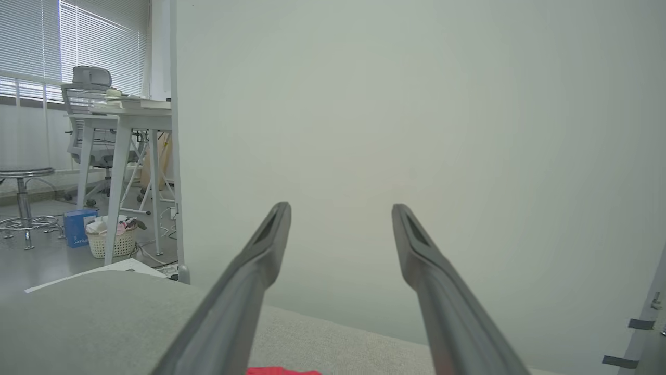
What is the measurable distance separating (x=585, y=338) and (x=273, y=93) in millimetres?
882

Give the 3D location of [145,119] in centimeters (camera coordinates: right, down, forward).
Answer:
(-76.8, -27.9, 103.6)

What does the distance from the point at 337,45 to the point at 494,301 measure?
0.67 metres

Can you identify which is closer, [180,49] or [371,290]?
[371,290]

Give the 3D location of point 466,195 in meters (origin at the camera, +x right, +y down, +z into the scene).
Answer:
(0.282, 0.019, 0.537)

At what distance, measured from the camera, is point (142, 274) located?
0.61m

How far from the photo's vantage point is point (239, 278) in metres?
0.07

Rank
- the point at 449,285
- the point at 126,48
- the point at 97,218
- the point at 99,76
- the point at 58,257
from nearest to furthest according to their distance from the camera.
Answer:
the point at 449,285
the point at 58,257
the point at 97,218
the point at 99,76
the point at 126,48

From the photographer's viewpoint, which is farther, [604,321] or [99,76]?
[99,76]

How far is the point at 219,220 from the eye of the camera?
779 mm

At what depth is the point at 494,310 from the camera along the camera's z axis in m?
0.55

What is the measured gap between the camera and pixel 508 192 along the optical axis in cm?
51.0

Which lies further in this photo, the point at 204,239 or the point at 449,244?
the point at 204,239

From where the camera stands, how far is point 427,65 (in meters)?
0.52

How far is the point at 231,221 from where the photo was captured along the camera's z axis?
764 mm

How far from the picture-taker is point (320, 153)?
0.63m

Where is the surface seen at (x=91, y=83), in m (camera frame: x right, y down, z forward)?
(-2.004, -0.858, 2.041)

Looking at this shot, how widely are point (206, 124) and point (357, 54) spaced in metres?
0.47

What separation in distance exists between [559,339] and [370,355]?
1.457 ft

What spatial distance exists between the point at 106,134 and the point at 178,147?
7.435 feet

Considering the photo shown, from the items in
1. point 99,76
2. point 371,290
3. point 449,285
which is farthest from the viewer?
point 99,76

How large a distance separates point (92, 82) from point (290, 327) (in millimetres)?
2748

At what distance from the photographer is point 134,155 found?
96.71 inches
